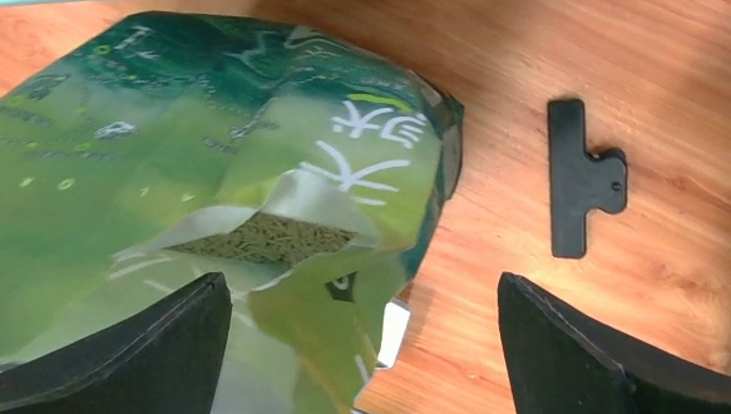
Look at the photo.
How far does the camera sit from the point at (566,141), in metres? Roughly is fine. Approx. 0.32 m.
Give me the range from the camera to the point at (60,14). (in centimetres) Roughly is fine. Approx. 35 cm.
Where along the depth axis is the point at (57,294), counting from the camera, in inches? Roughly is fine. Approx. 5 in.
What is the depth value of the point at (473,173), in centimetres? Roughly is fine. Approx. 35 cm.
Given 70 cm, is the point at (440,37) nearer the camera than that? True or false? True.
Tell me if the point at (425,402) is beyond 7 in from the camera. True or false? True.
